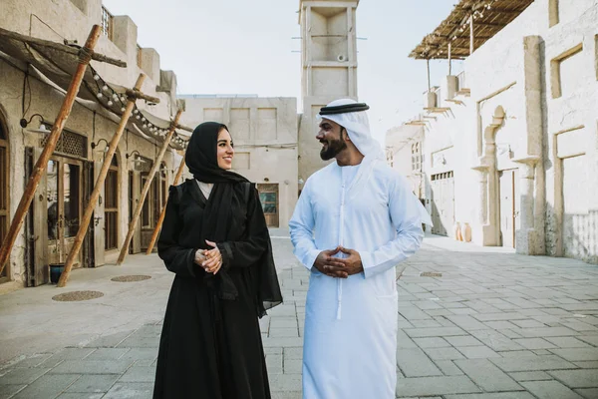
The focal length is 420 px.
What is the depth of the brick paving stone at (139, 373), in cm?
319.2
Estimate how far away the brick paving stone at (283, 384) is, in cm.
308.0
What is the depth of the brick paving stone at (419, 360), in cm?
343.0
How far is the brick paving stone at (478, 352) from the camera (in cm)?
368.6
